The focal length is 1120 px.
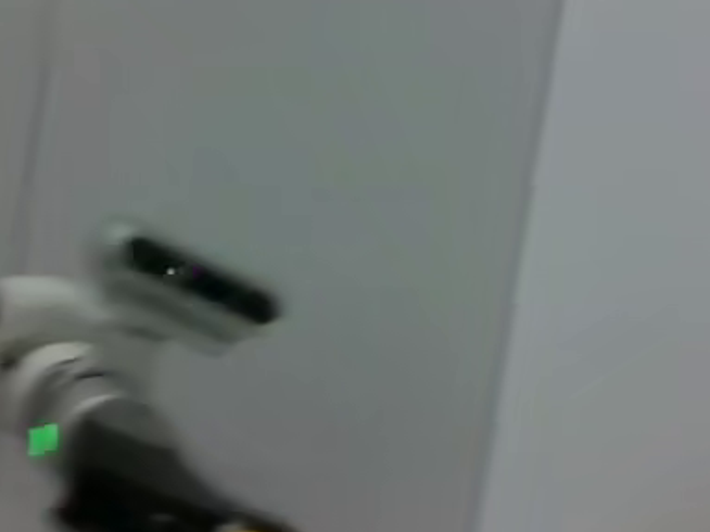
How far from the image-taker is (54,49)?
76.1 cm

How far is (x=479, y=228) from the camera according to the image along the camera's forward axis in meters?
0.902

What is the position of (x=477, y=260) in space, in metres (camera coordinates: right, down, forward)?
(0.098, -0.004, 0.904)

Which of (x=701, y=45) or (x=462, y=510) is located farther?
(x=462, y=510)

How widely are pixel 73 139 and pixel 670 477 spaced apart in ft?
1.522

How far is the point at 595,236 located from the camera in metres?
0.860

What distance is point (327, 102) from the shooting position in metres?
0.840

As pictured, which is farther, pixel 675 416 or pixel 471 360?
pixel 471 360

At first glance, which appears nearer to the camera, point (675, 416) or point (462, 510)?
point (675, 416)

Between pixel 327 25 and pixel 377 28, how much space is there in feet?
0.132

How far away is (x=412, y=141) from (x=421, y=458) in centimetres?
25.4

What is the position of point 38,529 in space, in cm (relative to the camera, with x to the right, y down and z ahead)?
(-22.6, 18.8, 79.8)

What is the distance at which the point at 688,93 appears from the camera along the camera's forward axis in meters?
0.791

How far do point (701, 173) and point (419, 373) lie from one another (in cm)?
26.7

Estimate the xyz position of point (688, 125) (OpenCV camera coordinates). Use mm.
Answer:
(230, -97, 787)

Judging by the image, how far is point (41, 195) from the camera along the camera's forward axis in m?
0.770

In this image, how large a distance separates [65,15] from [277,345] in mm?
282

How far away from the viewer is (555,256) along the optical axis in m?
0.897

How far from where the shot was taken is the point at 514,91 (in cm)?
90.1

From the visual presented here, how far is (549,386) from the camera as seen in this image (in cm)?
88.3

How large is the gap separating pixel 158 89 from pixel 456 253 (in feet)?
0.884
